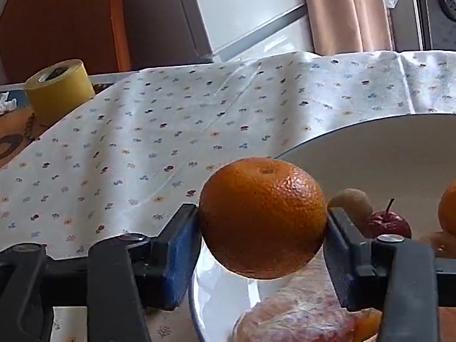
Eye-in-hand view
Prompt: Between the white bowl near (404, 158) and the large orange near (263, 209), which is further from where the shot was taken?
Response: white bowl

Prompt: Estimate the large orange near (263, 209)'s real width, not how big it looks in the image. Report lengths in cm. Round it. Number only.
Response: 3

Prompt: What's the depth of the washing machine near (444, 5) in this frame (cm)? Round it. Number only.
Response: 169

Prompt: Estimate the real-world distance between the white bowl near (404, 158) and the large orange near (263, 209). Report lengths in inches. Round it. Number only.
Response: 7

